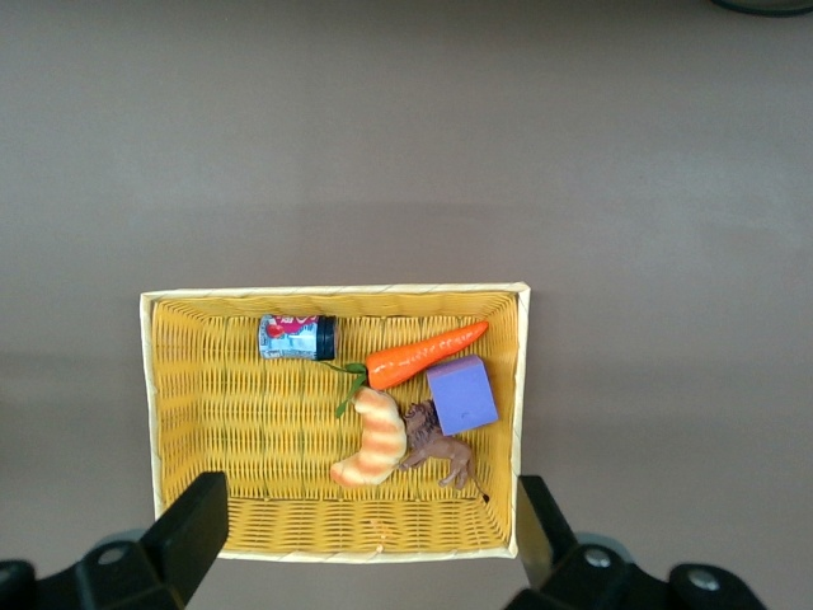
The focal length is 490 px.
Operator: If I'm looking through this camera, how far away is the striped crescent toy seen at 371,442?
Robot: Around 537 millimeters.
Operator: How far does the small can seen at 295,338 extend at its longest?
Robot: Around 79 millimeters.
Operator: What gripper opening do I need for the small can seen at 295,338?
Robot: Around 42 millimeters.
Operator: narrower than 30 millimeters, the purple block seen at 461,397? Yes or no?
Robot: No.
Operator: Please report the distance between the lens and the carrot seen at 426,356.
Robot: Around 528 millimeters.
Operator: How much distance separates the camera from the yellow basket seen at 335,547?
Robot: Around 522 millimeters.
